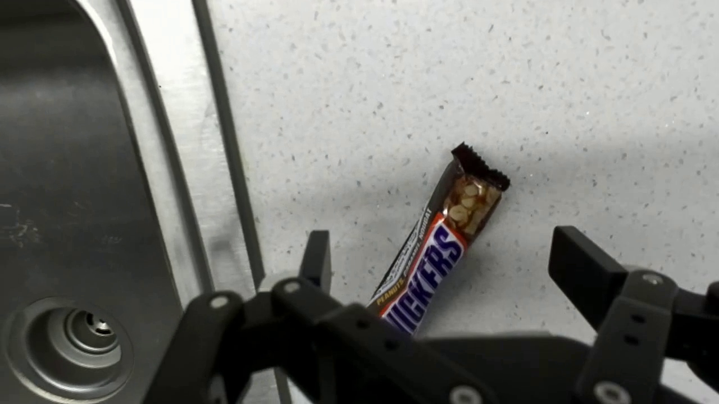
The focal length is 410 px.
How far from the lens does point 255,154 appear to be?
0.687ft

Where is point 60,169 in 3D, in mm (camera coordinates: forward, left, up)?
(334, 246, 23)

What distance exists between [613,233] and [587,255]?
0.12 m

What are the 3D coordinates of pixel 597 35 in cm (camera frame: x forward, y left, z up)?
(20.1, -11.5, 7.9)

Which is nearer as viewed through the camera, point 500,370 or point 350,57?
point 500,370

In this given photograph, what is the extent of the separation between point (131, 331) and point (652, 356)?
0.42 m

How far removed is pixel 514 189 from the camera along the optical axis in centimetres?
22.2

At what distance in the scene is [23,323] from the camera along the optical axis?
1.254 feet

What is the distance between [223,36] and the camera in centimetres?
19.3

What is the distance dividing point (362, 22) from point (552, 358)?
164mm

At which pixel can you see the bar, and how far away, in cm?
(429, 264), 20.1 cm

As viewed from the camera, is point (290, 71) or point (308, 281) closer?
point (308, 281)

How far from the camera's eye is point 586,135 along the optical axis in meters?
0.21

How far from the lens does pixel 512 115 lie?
0.21 m

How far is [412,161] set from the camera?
0.704 feet

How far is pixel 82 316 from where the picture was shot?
42.4 cm

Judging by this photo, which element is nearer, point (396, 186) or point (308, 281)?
point (308, 281)

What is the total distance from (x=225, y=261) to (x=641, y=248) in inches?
9.21
